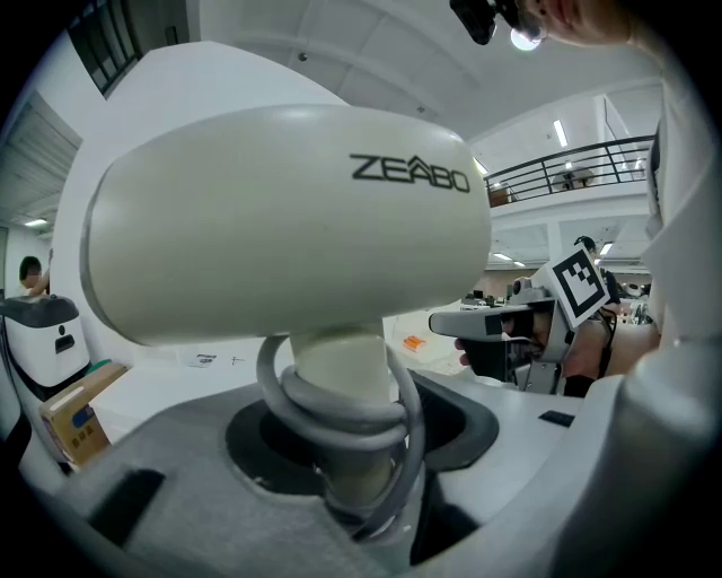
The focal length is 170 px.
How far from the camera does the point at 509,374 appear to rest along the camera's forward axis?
15.7 centimetres

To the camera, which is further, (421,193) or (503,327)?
(503,327)

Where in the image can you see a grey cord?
(340, 401)

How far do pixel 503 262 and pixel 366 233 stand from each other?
7022 mm

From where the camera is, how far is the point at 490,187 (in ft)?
11.017

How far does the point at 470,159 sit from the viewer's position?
2.48 inches

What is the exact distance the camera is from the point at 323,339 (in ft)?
0.222

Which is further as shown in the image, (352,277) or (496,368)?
(496,368)

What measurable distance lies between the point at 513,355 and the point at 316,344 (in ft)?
0.742

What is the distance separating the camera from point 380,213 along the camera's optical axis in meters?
0.050

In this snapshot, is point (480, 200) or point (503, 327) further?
point (503, 327)

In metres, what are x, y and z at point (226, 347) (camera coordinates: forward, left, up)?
(0.824, 0.801, -0.352)

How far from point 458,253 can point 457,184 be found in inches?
1.16

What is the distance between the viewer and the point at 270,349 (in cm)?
7.5

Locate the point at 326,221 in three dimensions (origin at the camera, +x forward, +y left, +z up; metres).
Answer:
(0.045, 0.010, 0.018)

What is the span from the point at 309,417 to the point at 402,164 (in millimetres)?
108

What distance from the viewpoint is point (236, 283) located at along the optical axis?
42 mm

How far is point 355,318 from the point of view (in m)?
0.066
